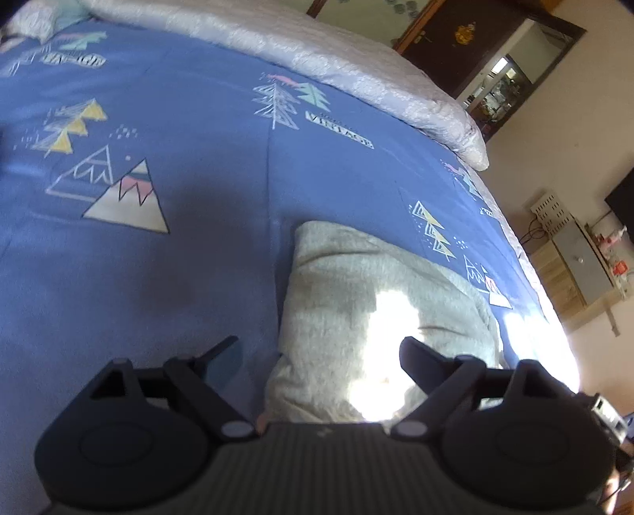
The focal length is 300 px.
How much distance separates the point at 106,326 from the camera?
166 millimetres

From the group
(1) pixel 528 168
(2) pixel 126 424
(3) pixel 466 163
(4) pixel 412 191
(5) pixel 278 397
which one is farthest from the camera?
(1) pixel 528 168

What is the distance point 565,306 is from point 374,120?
1034 millimetres

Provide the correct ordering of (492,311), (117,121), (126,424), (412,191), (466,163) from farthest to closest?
(466,163)
(412,191)
(492,311)
(117,121)
(126,424)

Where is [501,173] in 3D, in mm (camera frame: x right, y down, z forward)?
(1193, -704, 1641)

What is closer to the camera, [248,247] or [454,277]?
[248,247]

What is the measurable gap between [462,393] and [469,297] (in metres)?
0.28

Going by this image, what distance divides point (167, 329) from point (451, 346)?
0.24 metres

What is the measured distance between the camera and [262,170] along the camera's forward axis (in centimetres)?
34.8

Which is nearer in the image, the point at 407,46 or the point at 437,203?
the point at 437,203

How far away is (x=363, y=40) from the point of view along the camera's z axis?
3.303 feet

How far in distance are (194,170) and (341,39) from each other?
1.02 m

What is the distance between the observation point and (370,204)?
431 mm

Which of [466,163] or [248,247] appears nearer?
[248,247]

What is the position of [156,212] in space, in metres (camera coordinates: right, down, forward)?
(-0.156, -0.060, 0.237)

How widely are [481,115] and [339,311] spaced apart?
4.34m

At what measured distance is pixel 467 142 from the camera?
0.87 meters

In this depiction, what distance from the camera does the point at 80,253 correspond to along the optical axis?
0.582 feet

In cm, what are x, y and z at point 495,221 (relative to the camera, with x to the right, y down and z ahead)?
(49.1, -16.1, 73.2)

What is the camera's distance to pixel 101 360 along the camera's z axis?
152 millimetres

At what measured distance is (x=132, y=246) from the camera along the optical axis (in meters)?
0.21

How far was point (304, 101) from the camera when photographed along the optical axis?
55.3 centimetres

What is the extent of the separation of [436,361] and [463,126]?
1.00 metres
